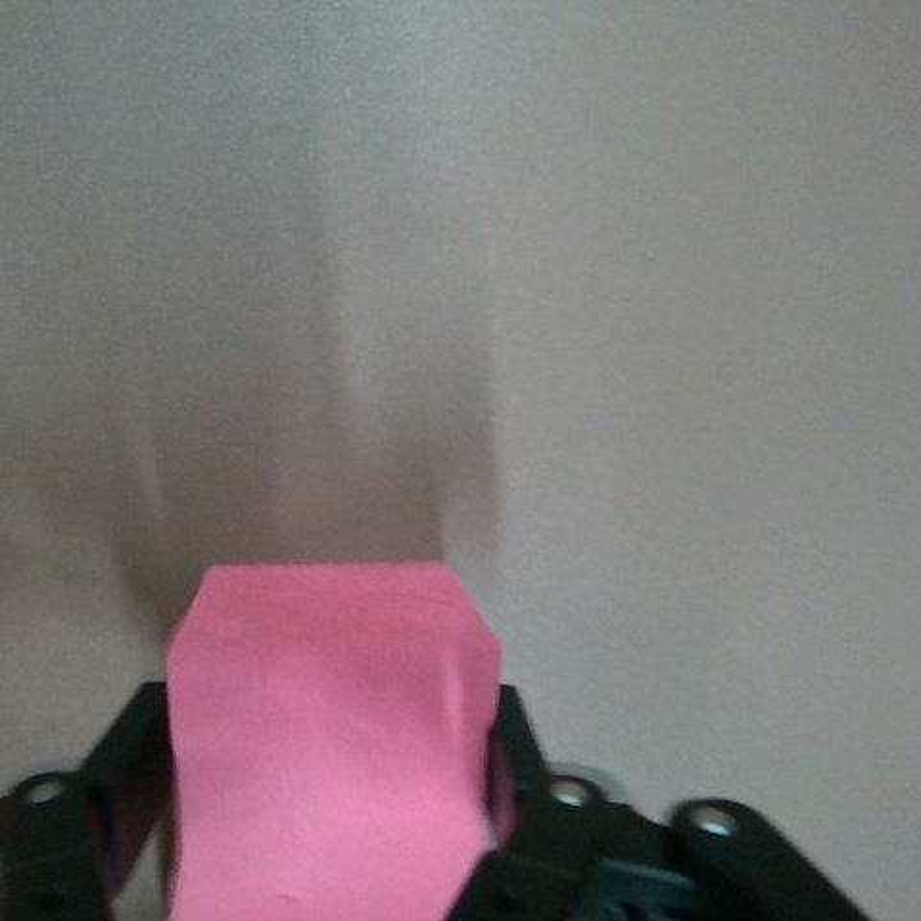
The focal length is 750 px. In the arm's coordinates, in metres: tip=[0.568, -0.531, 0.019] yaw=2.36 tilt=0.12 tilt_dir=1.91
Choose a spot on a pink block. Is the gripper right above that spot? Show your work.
Pink block: pixel (332, 689)
Spot straight below the gripper: (327, 749)
Gap right in the picture ≈ 0.001 m
Gap up in the picture ≈ 0.026 m
Picture right, in the arm's axes = (cos(yaw), sin(yaw)) = (cos(2.36), sin(2.36)) = (-0.710, 0.704)
Picture up, in the arm's axes = (-sin(yaw), cos(yaw)) = (-0.704, -0.710)
Move = gap right * picture right + gap up * picture up = 0.001 * (-0.710, 0.704) + 0.026 * (-0.704, -0.710) = (-0.019, -0.018) m
Target = tip + move = (0.568, -0.531) + (-0.019, -0.018) = (0.549, -0.549) m
Length of the move = sqrt((-0.019)^2 + (-0.018)^2) = 0.026 m
Lined up (within 0.02 m)? 0.026 >= 0.02, so no
